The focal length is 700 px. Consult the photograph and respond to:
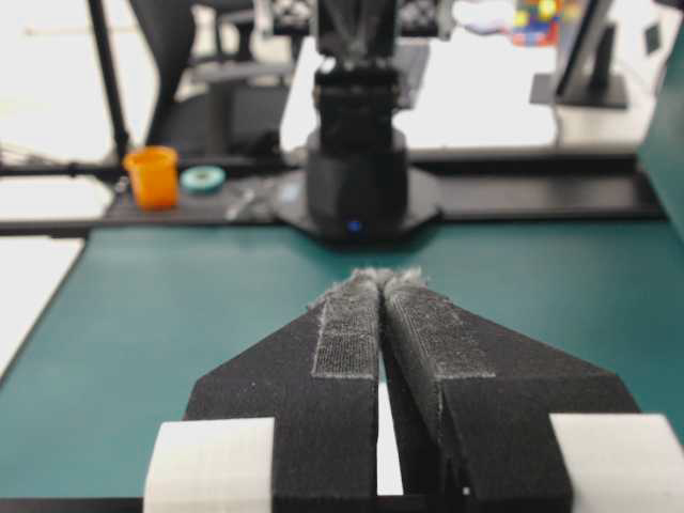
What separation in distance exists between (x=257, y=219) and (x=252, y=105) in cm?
92.9

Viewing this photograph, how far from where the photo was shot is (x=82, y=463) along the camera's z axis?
1.642 feet

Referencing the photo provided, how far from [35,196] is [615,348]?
2.471 ft

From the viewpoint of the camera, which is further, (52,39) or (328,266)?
(52,39)

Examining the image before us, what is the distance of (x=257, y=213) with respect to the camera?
788 mm

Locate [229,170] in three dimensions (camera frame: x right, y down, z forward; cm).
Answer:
(-13.7, -12.1, 87.7)

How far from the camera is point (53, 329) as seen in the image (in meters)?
0.63

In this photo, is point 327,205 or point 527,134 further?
point 527,134

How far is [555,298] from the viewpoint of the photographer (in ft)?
2.15

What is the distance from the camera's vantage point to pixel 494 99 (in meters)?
1.01

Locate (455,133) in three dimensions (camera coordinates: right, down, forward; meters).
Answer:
(0.156, -0.176, 0.917)

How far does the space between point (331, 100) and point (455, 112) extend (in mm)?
350

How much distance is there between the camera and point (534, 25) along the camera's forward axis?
1.09 metres

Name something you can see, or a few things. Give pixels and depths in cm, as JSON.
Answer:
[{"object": "orange cup", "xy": [153, 176], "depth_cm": 78.6}]

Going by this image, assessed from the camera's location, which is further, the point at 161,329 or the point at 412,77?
the point at 412,77

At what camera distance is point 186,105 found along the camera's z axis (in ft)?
5.40

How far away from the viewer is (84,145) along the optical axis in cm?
291.3

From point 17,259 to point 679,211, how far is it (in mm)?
661
